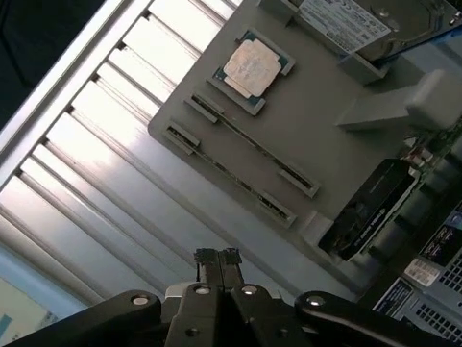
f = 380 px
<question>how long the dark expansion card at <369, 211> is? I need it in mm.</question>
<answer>96 mm end to end.</answer>
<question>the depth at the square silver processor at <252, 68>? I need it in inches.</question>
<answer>I'd say 13.7 in.</answer>
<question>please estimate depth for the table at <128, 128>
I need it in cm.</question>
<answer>About 37.1 cm from the camera.</answer>
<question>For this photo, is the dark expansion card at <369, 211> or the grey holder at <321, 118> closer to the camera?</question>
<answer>Closer: the dark expansion card</answer>
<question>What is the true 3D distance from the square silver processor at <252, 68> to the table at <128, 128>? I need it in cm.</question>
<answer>Straight line: 13.2 cm.</answer>
